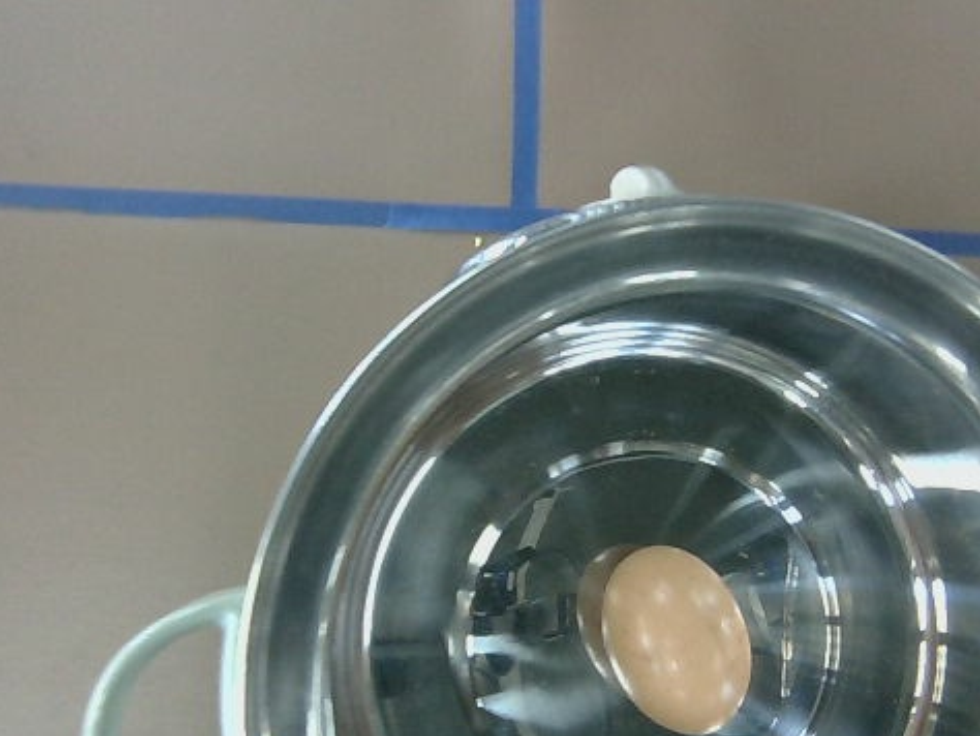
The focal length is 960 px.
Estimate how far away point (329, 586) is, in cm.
22.7
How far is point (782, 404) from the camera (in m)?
0.310
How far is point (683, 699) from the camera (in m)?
0.285
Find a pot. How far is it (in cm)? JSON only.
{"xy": [770, 389], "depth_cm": 30.7}
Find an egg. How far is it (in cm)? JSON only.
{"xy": [672, 625], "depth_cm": 28.6}
